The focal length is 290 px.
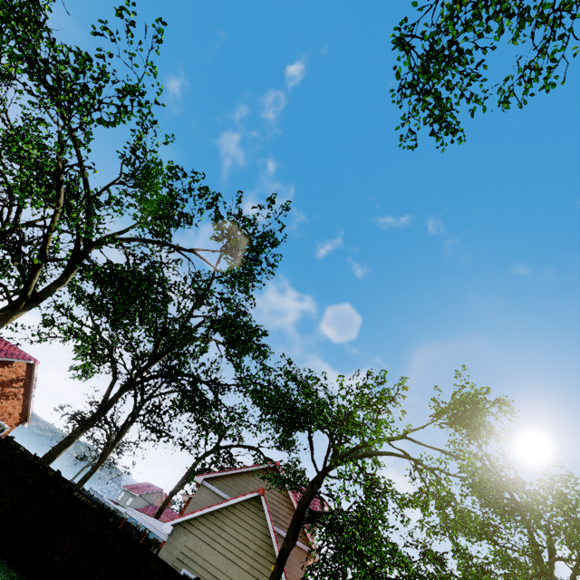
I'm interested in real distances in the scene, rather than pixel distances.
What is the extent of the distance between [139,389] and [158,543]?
45437mm

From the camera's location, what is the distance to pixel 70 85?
20.9ft

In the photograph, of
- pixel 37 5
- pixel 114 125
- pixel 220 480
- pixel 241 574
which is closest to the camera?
pixel 114 125

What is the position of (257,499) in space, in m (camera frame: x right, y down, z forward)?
(-1.68, 10.95, 15.14)

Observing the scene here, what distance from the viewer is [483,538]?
11.9 metres

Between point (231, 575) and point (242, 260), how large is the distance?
14384mm

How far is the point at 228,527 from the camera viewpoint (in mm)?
14195

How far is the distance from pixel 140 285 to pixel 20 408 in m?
24.7

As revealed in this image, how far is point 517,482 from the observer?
1324 cm

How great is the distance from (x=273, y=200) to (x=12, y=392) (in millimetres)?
25573

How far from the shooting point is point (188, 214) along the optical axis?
11984mm

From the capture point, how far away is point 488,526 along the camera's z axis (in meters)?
12.0

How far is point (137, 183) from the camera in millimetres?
10602

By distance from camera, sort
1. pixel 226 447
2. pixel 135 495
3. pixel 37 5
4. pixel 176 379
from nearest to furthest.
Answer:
pixel 37 5
pixel 176 379
pixel 226 447
pixel 135 495

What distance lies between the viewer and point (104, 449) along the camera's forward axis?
68.4 ft

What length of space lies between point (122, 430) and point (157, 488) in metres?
56.9

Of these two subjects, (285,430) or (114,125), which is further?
(285,430)

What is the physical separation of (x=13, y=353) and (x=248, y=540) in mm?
22193

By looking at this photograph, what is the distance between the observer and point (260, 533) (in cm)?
1419

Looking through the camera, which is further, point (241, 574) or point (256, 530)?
point (256, 530)

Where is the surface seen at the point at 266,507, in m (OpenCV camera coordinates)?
(-1.17, 11.02, 14.73)

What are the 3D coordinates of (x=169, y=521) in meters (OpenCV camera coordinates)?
(-5.74, 11.07, 13.86)

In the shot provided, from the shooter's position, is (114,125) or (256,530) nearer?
(114,125)
